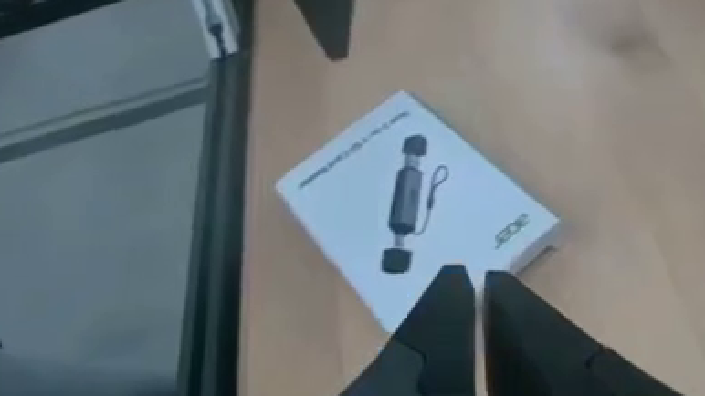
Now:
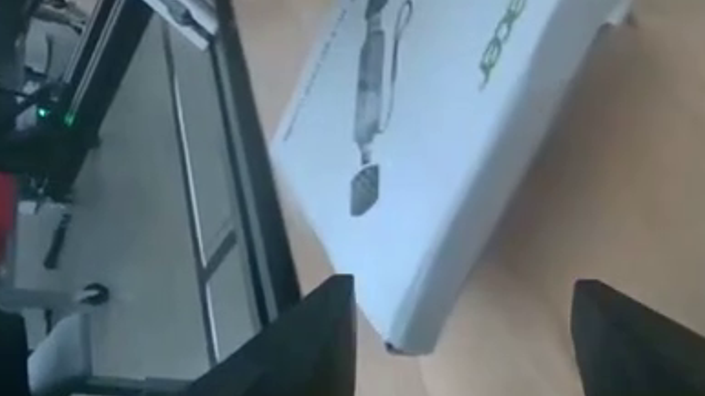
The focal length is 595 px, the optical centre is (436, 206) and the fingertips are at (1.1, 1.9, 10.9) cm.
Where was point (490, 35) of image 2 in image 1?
[504, 225]
